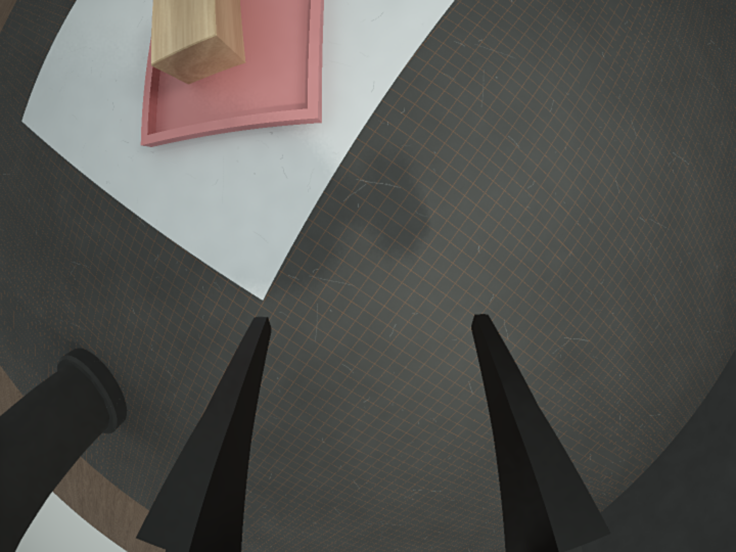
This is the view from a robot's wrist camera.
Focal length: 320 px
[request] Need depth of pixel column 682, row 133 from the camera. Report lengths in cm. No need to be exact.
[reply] 16 cm
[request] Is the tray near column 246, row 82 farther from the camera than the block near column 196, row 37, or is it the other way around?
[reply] The tray
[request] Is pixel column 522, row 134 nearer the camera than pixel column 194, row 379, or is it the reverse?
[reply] Pixel column 522, row 134
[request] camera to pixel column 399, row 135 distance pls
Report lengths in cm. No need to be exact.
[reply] 18 cm
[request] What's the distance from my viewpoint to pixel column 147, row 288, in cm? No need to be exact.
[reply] 20 cm
